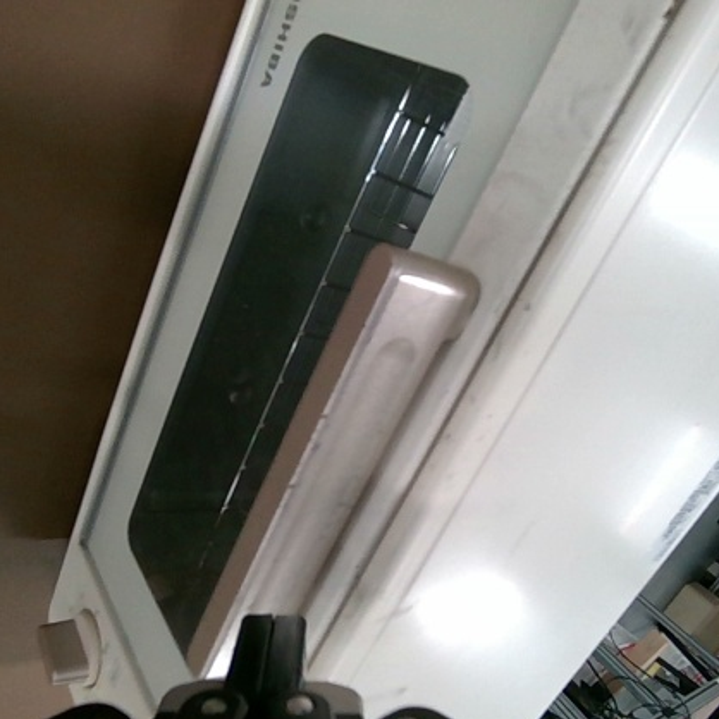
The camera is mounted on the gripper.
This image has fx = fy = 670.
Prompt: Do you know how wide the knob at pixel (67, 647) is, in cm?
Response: Best guess: 3 cm.

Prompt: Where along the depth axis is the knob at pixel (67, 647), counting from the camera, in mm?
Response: The camera is 315 mm from the knob at pixel (67, 647).

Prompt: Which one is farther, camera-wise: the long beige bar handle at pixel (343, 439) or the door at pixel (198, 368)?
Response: The door.

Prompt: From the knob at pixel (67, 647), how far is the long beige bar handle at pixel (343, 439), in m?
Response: approx 0.23 m

